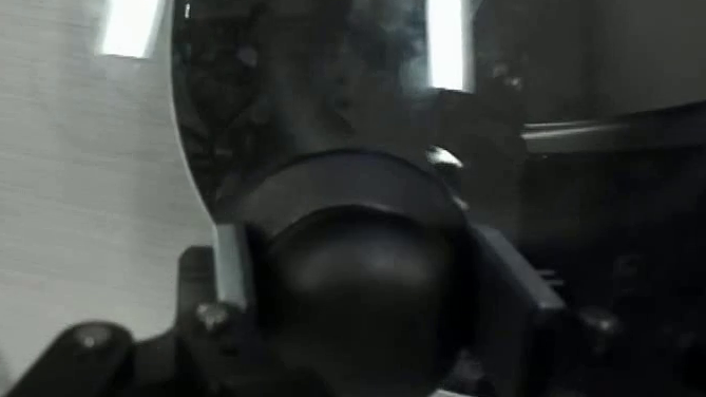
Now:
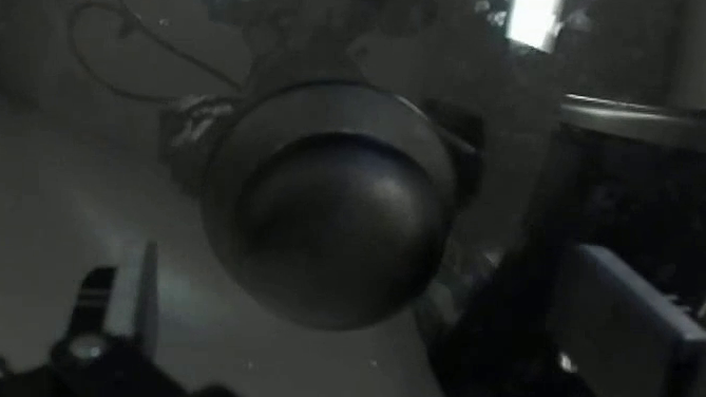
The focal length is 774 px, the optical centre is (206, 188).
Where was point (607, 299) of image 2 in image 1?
on the gripper
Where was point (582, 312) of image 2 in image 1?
on the gripper
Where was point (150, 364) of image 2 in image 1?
on the gripper
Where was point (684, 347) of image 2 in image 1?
on the gripper
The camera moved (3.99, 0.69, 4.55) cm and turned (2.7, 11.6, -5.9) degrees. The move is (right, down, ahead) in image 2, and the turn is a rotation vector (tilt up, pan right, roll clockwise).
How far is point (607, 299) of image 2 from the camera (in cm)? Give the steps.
Same point in image 1: it moves with the camera, so can't triangulate
Estimated depth ≈ 14.4 cm
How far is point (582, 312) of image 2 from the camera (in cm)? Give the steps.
Same point in image 1: it moves with the camera, so can't triangulate
Estimated depth ≈ 15.3 cm
